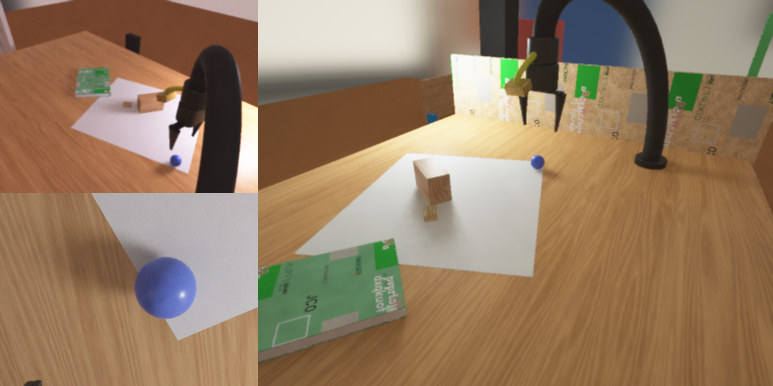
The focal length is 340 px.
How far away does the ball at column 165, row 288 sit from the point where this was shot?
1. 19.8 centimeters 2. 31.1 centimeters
1
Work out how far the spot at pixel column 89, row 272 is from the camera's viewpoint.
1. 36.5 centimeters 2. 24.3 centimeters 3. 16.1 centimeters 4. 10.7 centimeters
2
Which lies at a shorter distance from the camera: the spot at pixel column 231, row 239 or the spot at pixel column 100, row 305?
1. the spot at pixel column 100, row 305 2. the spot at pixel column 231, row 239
2
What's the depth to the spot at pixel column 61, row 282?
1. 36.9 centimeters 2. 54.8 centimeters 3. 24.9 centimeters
3
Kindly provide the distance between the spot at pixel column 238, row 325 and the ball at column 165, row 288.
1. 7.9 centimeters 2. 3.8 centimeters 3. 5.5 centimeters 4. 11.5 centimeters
1
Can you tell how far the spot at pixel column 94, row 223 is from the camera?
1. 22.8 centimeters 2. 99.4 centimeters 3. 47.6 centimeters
1
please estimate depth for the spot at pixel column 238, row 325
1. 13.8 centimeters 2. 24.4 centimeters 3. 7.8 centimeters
2
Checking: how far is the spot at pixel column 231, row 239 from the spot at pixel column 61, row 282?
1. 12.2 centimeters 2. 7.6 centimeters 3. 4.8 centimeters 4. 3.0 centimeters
1
